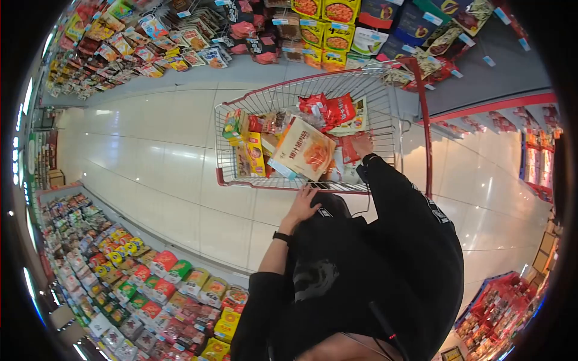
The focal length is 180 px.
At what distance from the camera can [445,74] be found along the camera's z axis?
27.62 inches

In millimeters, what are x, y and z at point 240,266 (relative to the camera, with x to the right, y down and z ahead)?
(-516, 961, 1857)

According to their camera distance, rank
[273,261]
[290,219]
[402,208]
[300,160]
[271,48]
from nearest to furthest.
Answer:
[402,208], [273,261], [290,219], [300,160], [271,48]

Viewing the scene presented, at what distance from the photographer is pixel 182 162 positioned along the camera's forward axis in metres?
1.829

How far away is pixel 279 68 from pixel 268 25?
503mm

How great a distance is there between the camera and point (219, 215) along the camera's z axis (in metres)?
1.798

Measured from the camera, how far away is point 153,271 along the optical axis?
1509mm

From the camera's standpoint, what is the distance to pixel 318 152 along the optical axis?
2.797ft

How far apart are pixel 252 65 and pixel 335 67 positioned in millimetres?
717

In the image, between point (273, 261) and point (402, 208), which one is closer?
point (402, 208)

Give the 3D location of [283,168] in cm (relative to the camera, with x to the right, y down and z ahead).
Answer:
(-1.5, -5.6, 88.6)

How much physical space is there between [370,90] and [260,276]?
841 millimetres

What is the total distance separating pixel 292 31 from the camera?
84.6 centimetres

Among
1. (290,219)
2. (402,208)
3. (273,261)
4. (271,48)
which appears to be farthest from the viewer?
(271,48)

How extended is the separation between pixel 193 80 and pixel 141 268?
7.354 feet

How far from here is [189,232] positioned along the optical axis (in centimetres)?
192.8

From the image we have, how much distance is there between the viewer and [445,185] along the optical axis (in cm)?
130.4

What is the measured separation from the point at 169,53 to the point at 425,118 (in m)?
2.056

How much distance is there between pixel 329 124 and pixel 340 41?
0.556m

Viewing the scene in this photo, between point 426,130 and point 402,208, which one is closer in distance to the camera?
point 402,208

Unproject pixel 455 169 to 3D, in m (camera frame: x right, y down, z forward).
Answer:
(1.617, -0.101, 1.196)

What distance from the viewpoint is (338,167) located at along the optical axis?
87.3 cm
